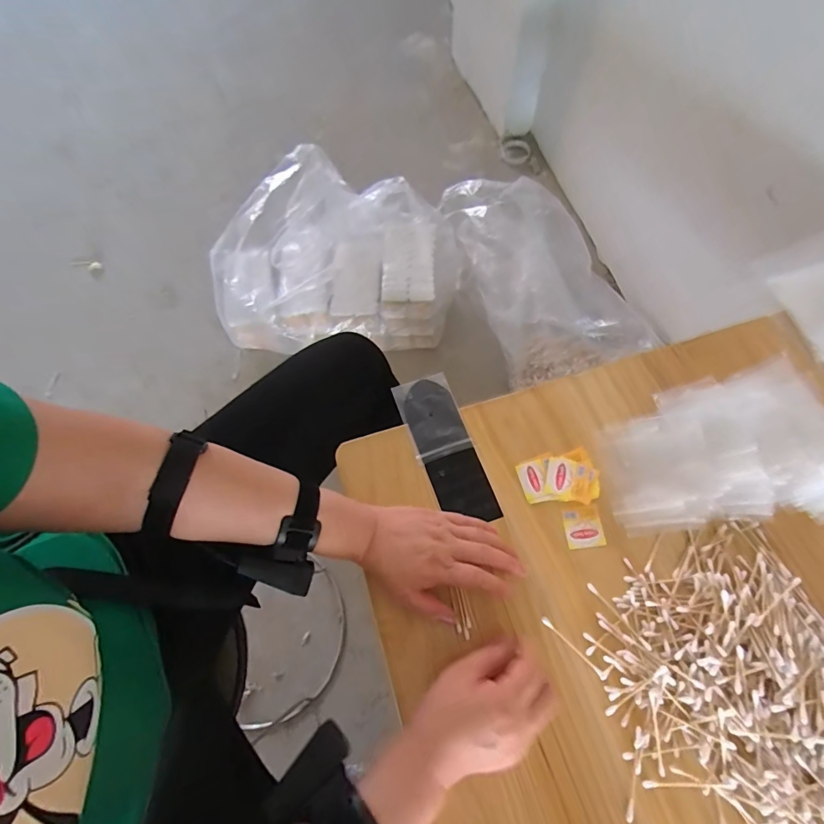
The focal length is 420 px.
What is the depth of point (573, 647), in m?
0.411
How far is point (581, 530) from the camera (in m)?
0.450
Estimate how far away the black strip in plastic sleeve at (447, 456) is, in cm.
49.0
